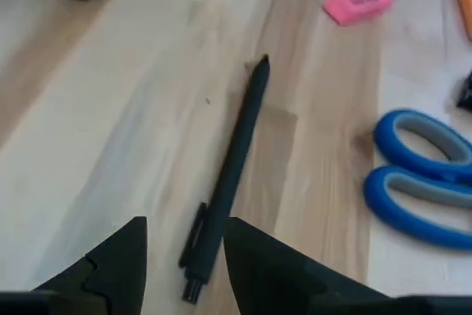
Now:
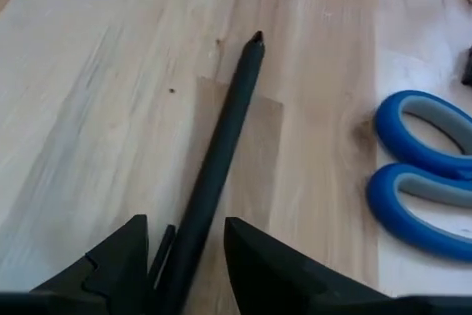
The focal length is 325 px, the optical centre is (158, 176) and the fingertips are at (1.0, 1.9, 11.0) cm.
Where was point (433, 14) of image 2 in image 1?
[435, 48]
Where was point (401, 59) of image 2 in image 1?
[403, 84]
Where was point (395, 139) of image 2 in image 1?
[389, 146]
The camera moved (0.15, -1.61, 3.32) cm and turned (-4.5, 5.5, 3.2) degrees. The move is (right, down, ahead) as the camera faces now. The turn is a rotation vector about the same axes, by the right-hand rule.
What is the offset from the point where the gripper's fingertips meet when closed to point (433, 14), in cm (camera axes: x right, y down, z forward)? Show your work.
Same point in image 1: (435, 48)
Lens distortion: small
Without the rotation = (435, 48) rotated by (4.5, -5.5, -3.2) degrees = (386, 14)
Disparity in x = 386 - 433 = -47 px
Pixels from centre = 386 - 158 = 228 px
Depth = (focal length * move right - pixels from centre * move ahead) / disparity = (325 * 0.15 - 228 * 3.32) / (-47) = (48.75 - 756.96) / (-47) = -708.21 / (-47) = 15.1 cm
Right of the camera = (x - centre x) * depth / focal length = (433 - 158) * 15.1 / 325 = 12.8 cm
Down from the camera = (y - centre y) * depth / focal length = (14 - 176) * 15.1 / 325 = -7.5 cm
From the fingertips = (right, down, depth) - fingertips = (12.8, -7.5, 15.1) - (1.0, 1.9, 11.0) = (11.8, -9.4, 4.1) cm
Is that point where the fingertips would close? no
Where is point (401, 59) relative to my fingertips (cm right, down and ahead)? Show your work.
Same point in image 1: (403, 84)
Lens distortion: small
Without the rotation = (403, 84) rotated by (4.5, -5.5, -3.2) degrees = (357, 50)
Disparity in x = 357 - 401 = -44 px
Pixels from centre = 357 - 158 = 199 px
Depth = (focal length * move right - pixels from centre * move ahead) / disparity = (325 * 0.15 - 199 * 3.32) / (-44) = (48.75 - 660.68) / (-44) = -611.93 / (-44) = 13.9 cm
Right of the camera = (x - centre x) * depth / focal length = (401 - 158) * 13.9 / 325 = 10.4 cm
Down from the camera = (y - centre y) * depth / focal length = (59 - 176) * 13.9 / 325 = -5.0 cm
From the fingertips = (right, down, depth) - fingertips = (10.4, -5.0, 13.9) - (1.0, 1.9, 11.0) = (9.4, -6.9, 2.9) cm
Is that point where the fingertips would close? no
